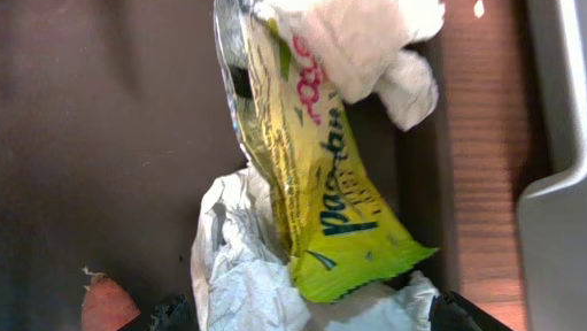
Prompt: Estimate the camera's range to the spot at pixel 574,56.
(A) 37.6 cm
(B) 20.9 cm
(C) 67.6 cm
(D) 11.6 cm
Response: D

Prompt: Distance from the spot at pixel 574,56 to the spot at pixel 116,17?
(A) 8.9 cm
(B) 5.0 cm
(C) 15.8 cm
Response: C

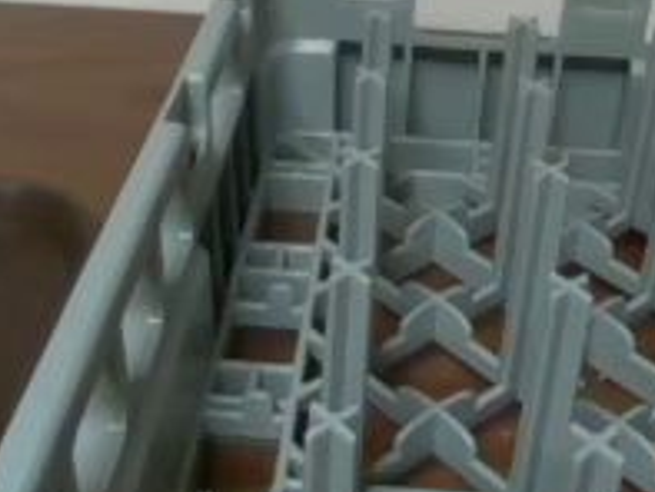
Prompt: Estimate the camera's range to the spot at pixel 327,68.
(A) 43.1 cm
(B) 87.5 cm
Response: A

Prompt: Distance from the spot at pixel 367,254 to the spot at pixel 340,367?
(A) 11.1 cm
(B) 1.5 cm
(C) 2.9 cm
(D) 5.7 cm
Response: A

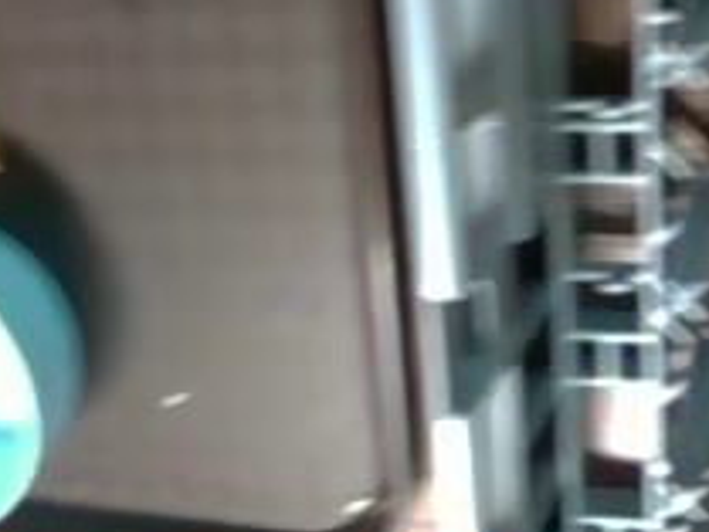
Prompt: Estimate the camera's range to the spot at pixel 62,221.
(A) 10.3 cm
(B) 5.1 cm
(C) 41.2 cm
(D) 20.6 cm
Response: C

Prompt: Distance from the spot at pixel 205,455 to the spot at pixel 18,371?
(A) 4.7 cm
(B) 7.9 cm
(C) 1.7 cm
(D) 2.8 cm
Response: B

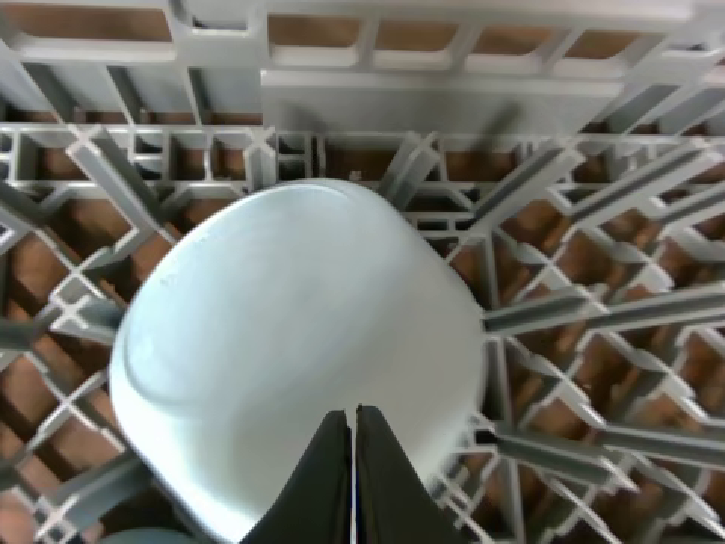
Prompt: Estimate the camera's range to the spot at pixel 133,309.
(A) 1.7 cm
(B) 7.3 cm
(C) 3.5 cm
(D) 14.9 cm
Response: D

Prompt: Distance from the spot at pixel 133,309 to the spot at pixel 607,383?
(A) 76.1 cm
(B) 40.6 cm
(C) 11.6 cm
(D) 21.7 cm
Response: D

